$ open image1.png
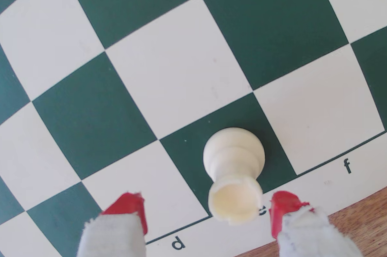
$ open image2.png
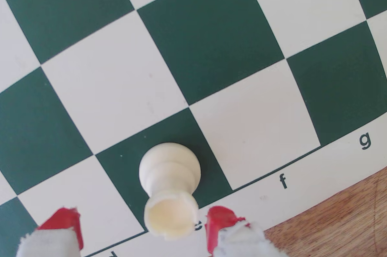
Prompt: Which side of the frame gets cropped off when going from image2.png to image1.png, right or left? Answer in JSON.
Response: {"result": "right"}

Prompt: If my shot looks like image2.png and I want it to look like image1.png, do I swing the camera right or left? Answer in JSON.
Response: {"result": "left"}

